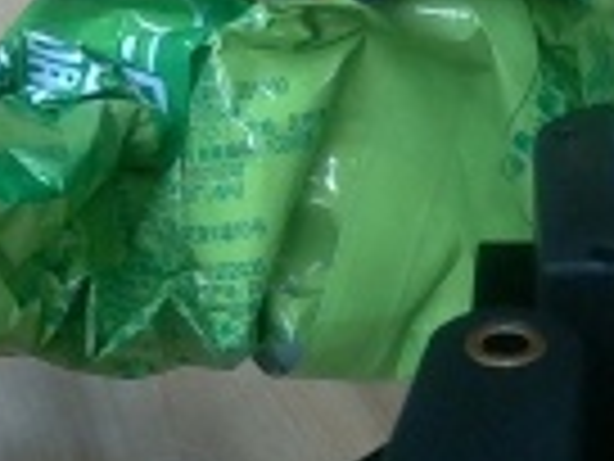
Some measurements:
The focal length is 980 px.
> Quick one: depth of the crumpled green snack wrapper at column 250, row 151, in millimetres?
119 millimetres
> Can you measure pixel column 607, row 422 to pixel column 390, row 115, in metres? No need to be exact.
0.05 metres
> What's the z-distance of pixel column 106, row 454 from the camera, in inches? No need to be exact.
8 inches
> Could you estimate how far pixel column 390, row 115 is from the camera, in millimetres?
121 millimetres
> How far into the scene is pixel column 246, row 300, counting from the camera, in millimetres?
122 millimetres
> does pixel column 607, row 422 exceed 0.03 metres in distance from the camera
Yes
